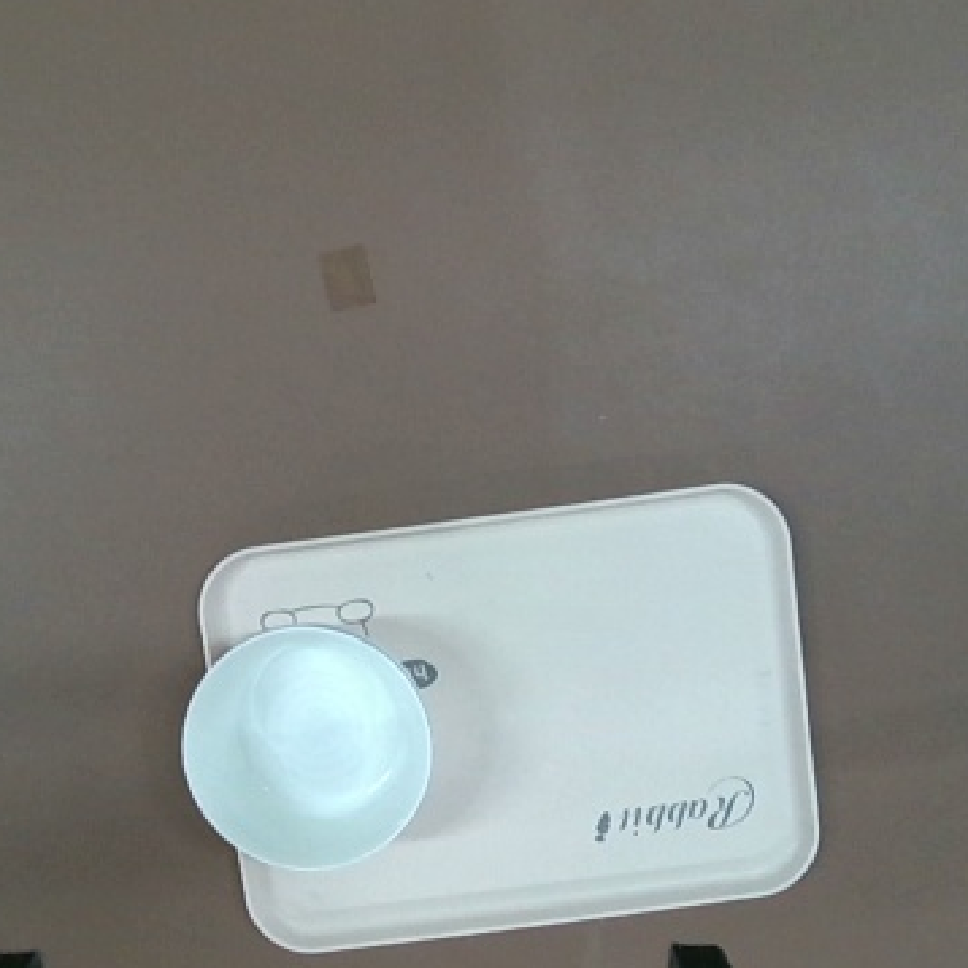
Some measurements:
**will need to grip the bowl, how wide is it
(in metres)**
Approximately 0.119 meters.

**What's the depth to the bowl, in metres?**
Approximately 0.538 meters.

**distance from camera to the tray, in metres?**
Approximately 0.546 meters.

**How long would a straight line from the tray located at (636, 669) to the bowl located at (312, 750) be, in metres?**
Approximately 0.173 meters.

